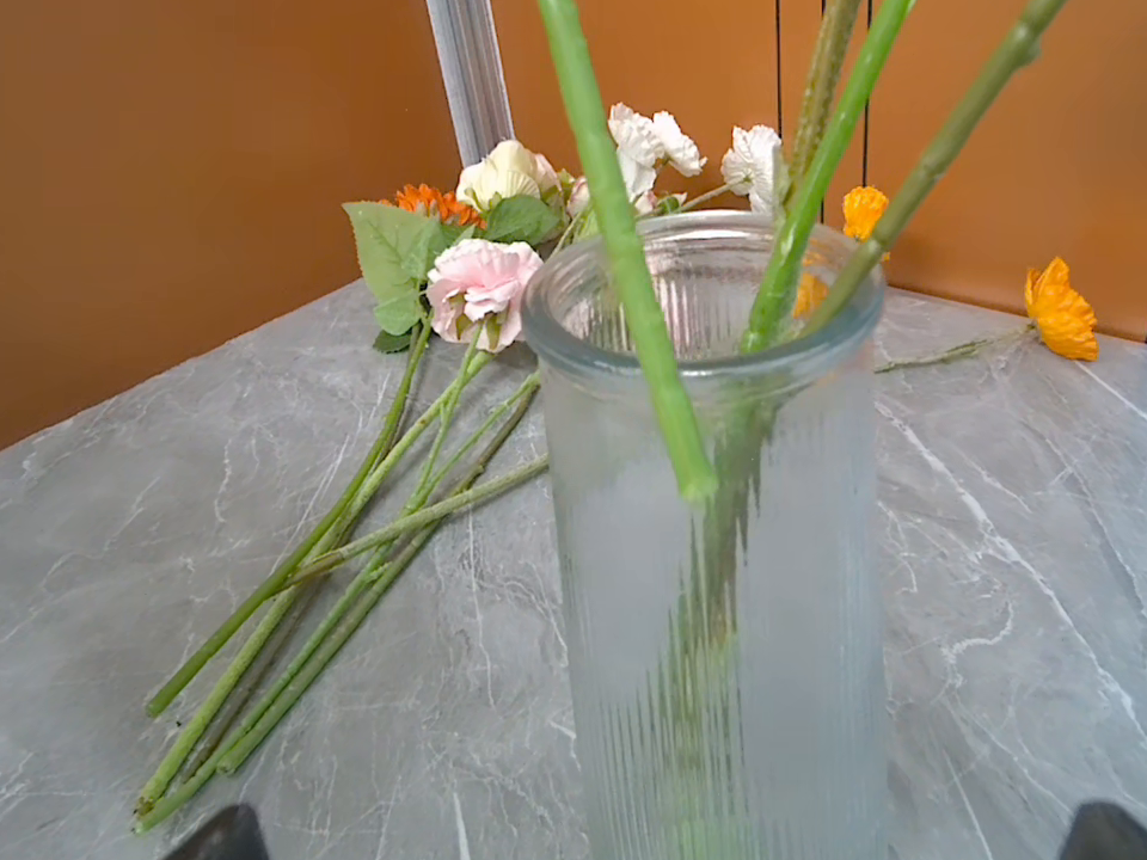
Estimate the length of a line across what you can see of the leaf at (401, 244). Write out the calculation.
Actual size ≈ 8.9 cm
Edges: (391, 204), (421, 320)
Size in the image = sqrt((421 - 391)^2 + (320 - 204)^2) = 120 px
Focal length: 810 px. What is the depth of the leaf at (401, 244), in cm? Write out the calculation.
Depth = focal length * actual size / size in the image = 810 * 8.9 / 120 = 60.1 cm
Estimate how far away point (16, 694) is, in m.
0.354
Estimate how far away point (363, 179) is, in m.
0.753
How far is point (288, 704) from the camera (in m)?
0.332
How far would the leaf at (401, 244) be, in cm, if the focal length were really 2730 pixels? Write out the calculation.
Depth = focal length * actual size / size in the image = 2730 * 8.9 / 120 = 202.5 cm
